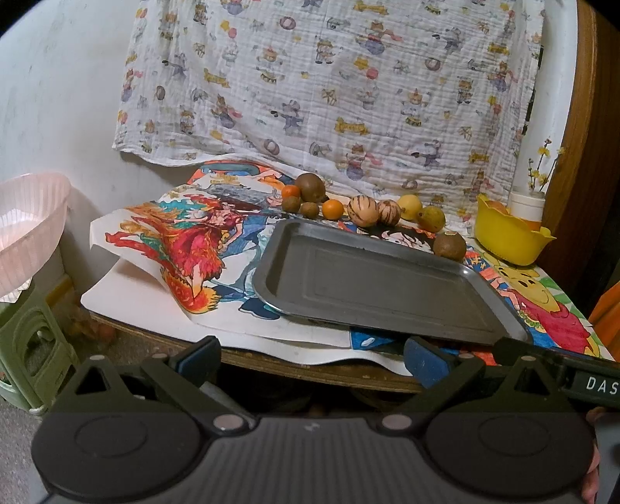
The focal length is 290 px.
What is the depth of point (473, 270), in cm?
39.2
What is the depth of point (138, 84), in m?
0.487
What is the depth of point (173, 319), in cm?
19.6
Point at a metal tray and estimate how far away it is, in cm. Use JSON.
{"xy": [319, 271], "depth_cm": 30.4}
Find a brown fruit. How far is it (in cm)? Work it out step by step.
Position in the image: (310, 186)
Endpoints: (303, 173), (318, 202)
Span in the image = √((318 - 303)² + (202 - 173)²) = 33 px
Physical span ≈ 6.1 cm
Depth = focal length × physical span / span in the image = 290 × 6.1 / 33 = 53.6 cm
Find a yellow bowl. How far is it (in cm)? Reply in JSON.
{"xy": [507, 237], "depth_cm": 48.7}
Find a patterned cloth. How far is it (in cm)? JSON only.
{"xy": [390, 99], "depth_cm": 50.5}
